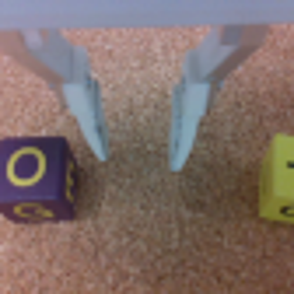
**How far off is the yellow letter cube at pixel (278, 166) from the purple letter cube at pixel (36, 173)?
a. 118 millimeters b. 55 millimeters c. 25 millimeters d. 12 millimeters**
a

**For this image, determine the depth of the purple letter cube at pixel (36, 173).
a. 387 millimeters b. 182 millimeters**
b

